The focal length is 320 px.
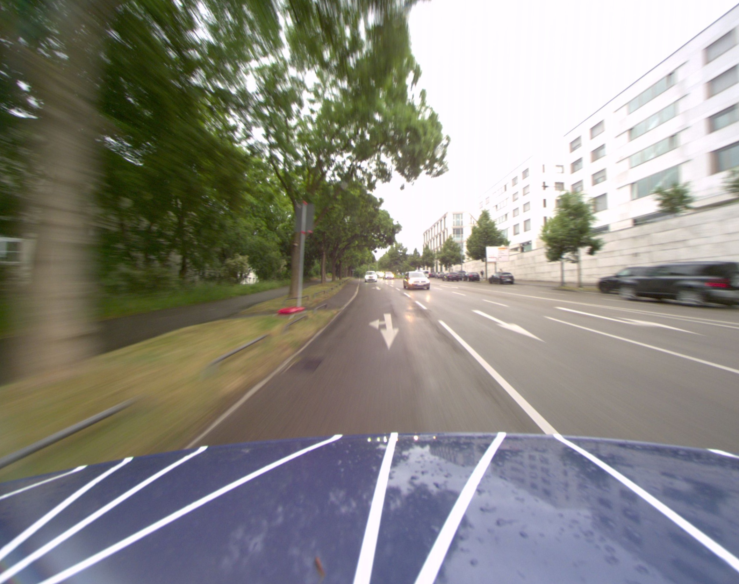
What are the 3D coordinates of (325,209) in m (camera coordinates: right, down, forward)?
(-2.11, -4.07, 15.72)

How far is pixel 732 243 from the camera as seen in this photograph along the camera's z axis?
18.2m

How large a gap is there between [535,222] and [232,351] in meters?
54.1

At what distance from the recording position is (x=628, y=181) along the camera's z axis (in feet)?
102

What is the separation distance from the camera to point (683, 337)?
22.6ft

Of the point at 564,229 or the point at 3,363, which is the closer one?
the point at 3,363

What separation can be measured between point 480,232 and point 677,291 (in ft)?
99.1

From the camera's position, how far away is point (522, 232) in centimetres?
5410

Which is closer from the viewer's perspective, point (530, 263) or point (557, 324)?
point (557, 324)

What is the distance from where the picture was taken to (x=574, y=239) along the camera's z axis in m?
23.2

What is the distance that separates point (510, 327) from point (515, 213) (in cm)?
5560

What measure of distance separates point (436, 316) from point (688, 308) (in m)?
12.7

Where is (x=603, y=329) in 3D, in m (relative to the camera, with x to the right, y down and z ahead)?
(6.32, 1.01, 8.17)

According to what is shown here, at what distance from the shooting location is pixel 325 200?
17.4 m

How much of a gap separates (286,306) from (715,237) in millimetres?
27241

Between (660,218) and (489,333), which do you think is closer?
(489,333)

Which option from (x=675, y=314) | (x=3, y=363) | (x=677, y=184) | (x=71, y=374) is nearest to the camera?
(x=71, y=374)

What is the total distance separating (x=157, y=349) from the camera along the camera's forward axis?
6337 millimetres

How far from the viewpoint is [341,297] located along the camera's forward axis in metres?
19.5

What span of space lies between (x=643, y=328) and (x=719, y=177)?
2695cm

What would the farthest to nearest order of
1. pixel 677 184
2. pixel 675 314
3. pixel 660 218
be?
1. pixel 660 218
2. pixel 677 184
3. pixel 675 314

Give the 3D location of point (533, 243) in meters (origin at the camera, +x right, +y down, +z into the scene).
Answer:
(27.31, -7.94, 50.28)

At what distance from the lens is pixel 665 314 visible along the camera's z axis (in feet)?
36.9
